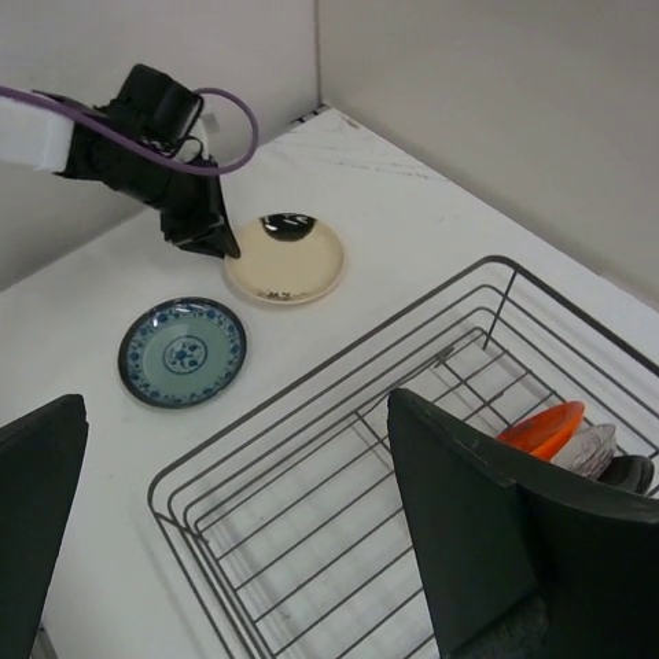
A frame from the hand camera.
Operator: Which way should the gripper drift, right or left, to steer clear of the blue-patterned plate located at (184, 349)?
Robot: Right
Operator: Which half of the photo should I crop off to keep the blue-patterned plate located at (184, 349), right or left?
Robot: Right
